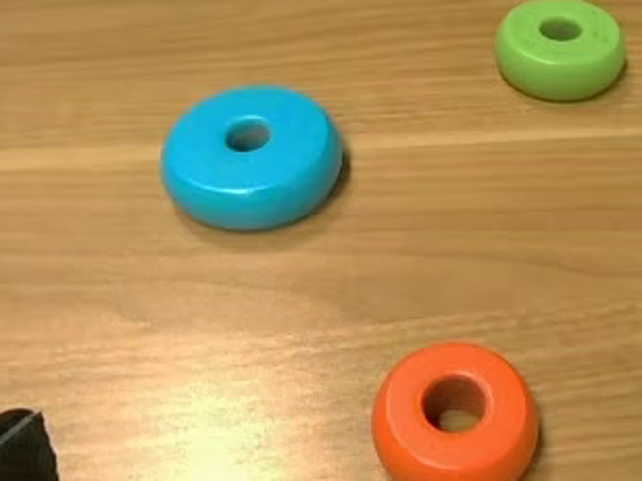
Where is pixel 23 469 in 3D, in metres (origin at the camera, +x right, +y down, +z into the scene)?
(-0.027, 0.021, 0.082)

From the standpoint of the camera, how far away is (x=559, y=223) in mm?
272

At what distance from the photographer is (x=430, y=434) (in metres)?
0.21

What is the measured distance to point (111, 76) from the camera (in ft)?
1.16

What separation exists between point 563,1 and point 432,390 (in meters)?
0.19

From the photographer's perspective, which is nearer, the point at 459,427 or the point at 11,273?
the point at 459,427

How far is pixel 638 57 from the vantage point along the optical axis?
32.8 cm

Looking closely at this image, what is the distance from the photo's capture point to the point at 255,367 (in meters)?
0.25

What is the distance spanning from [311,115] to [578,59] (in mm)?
105

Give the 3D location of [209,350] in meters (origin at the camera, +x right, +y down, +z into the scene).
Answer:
(-0.032, 0.033, 0.256)

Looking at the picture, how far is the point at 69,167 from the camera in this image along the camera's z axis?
0.32 metres

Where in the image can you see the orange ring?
[455,459]

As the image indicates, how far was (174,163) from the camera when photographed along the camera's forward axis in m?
0.28

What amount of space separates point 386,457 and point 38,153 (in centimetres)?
19.2

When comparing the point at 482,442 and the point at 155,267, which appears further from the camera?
the point at 155,267

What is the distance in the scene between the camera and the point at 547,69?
303mm

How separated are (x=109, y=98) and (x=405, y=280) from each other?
0.510 feet

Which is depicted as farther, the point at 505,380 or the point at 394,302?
the point at 394,302
